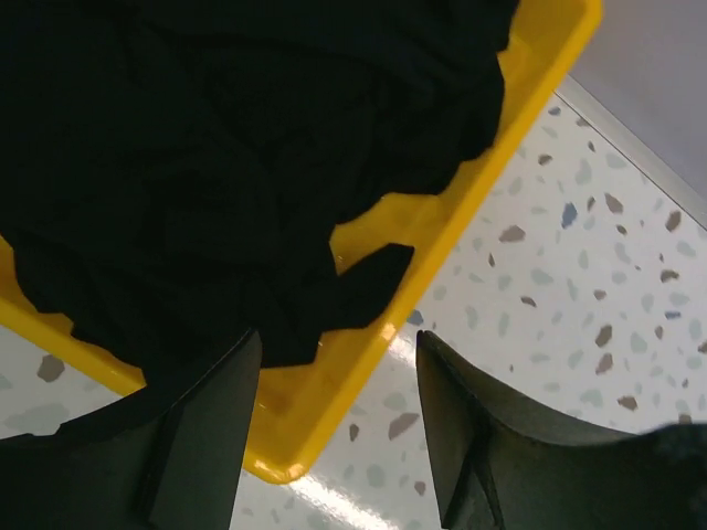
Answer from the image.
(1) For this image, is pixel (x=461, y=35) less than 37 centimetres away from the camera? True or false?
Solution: true
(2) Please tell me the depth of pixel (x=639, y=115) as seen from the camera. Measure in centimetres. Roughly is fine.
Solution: 35 centimetres
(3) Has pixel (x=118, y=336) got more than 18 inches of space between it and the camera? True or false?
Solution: false
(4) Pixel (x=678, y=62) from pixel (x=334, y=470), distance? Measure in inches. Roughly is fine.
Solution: 15 inches
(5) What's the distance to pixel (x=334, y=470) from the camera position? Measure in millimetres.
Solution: 304 millimetres
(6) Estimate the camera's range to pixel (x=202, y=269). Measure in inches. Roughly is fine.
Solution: 9 inches
